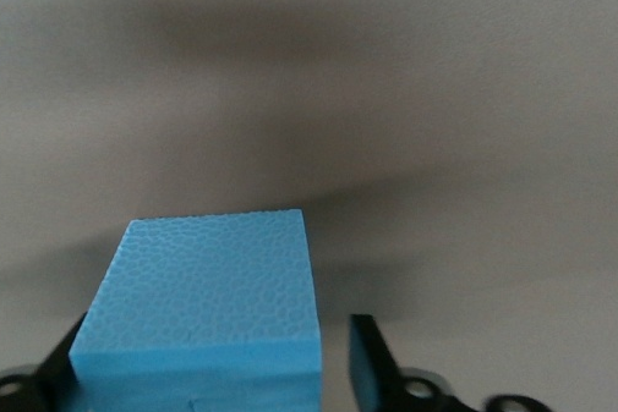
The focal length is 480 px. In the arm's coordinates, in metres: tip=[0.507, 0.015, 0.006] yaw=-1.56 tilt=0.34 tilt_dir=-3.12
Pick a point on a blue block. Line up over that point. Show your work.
Blue block: pixel (201, 322)
Going straight down, the gripper lands at: (231, 295)
Gap right in the picture ≈ -0.004 m
Gap up in the picture ≈ 0.037 m (measured in the arm's xy plane; from this camera angle, the point appears below the landing spot)
Picture right, in the arm's axes = (cos(yaw), sin(yaw)) = (cos(-1.56), sin(-1.56)) = (0.011, -1.000)
Picture up, in the arm's axes = (-sin(yaw), cos(yaw)) = (1.000, 0.011)
Move = gap right × picture right + gap up × picture up = -0.004 × (0.011, -1.000) + 0.037 × (1.000, 0.011) = (0.037, 0.004) m
Goal = tip + move = (0.507, 0.015) + (0.037, 0.004) = (0.544, 0.019) m
Length of the move = √(0.037² + 0.004²) = 0.037 m
Already lined up (within 0.02 m)? 0.037 ≥ 0.02, so no
